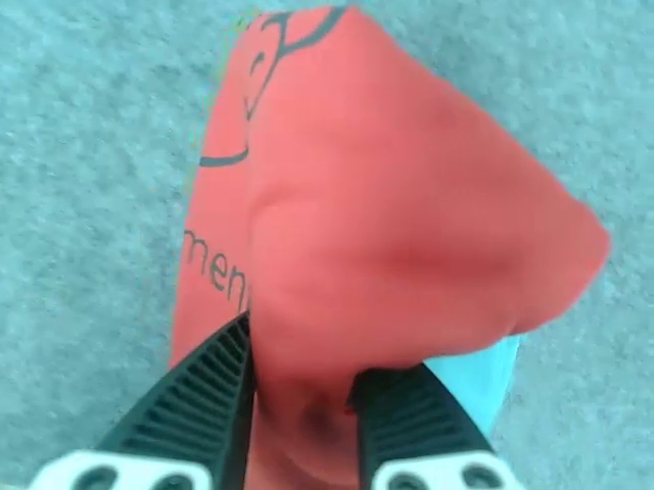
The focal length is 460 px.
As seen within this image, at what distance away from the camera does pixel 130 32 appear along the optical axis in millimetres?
256

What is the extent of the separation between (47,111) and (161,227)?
0.084 metres

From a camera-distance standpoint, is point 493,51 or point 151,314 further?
point 493,51

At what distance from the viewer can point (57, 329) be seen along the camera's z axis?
25.7cm

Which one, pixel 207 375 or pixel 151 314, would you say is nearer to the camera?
pixel 207 375

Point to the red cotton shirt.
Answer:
(399, 204)

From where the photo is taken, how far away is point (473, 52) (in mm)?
316

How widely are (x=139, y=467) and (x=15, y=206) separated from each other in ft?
0.761

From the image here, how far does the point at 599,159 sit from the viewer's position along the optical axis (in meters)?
0.353

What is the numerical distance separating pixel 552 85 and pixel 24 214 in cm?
35.1

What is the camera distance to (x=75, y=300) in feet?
0.850

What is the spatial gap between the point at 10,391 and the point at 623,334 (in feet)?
1.411

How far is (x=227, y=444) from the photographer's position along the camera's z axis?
0.274 feet

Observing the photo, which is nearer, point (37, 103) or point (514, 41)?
point (37, 103)

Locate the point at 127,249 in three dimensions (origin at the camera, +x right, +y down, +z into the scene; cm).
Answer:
(-12.0, 0.2, 26.5)

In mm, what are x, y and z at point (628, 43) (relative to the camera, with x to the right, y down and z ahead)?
(224, -155, 352)

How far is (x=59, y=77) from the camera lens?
0.248 metres

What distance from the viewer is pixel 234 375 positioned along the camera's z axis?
0.102 meters

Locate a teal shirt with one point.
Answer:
(475, 383)
